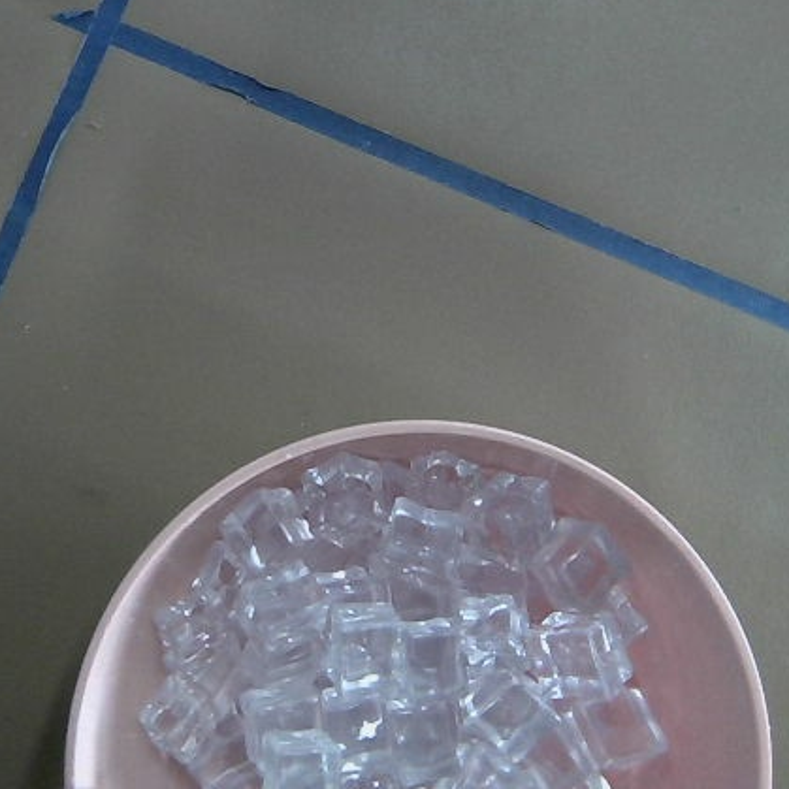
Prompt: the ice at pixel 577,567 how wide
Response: I'd say 2.7cm.

